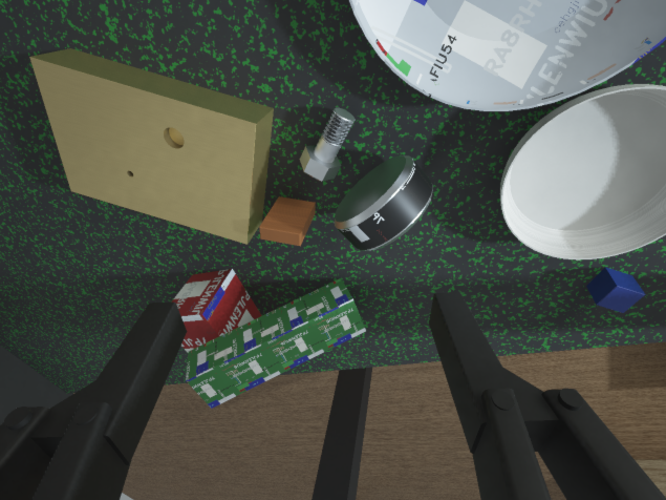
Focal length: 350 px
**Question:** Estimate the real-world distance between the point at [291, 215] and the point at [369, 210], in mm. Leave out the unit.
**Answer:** 105

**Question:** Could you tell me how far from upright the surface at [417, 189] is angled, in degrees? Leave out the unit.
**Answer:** 26

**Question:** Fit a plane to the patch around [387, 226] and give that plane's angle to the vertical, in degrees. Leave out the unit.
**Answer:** 78

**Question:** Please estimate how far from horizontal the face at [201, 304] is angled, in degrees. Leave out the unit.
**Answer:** 90

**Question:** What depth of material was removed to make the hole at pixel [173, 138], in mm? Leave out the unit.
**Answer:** 8

